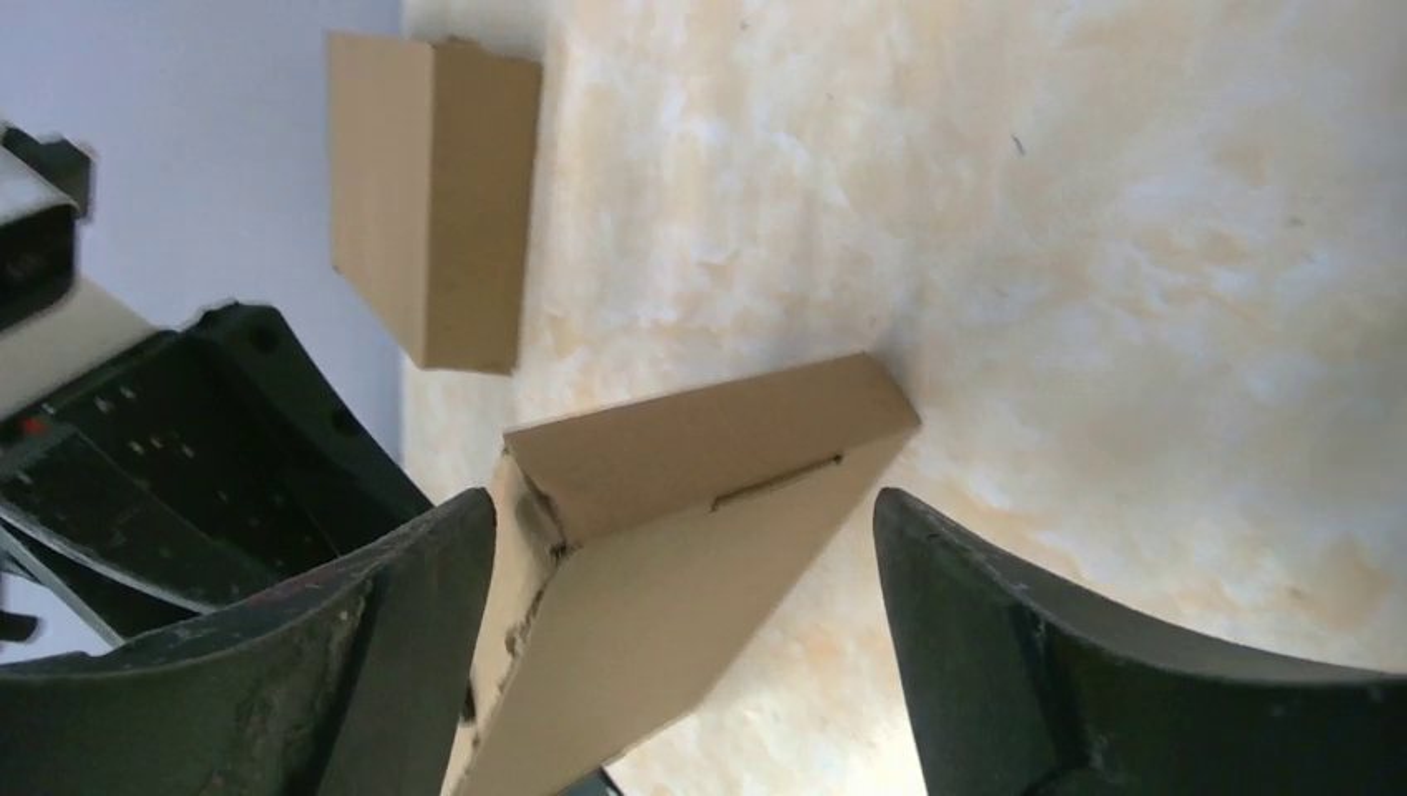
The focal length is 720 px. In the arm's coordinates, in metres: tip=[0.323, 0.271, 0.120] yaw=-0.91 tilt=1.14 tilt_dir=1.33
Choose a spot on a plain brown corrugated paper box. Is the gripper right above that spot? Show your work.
Plain brown corrugated paper box: pixel (432, 103)
Spot straight below the gripper: (972, 458)
Error right in the picture: about -0.276 m
Error up in the picture: about 0.160 m
Picture right, in the arm's axes = (cos(yaw), sin(yaw)) = (cos(-0.91), sin(-0.91)) = (0.614, -0.790)
Picture up, in the arm's axes = (-sin(yaw), cos(yaw)) = (0.790, 0.614)
Move = error right * picture right + error up * picture up = -0.276 * (0.614, -0.790) + 0.160 * (0.790, 0.614) = (-0.043, 0.316) m
Goal = tip + move = (0.323, 0.271) + (-0.043, 0.316) = (0.280, 0.587) m
Length of the move = sqrt((-0.043)^2 + 0.316^2) = 0.319 m
Lined up (within 0.02 m)? 0.319 >= 0.02, so no
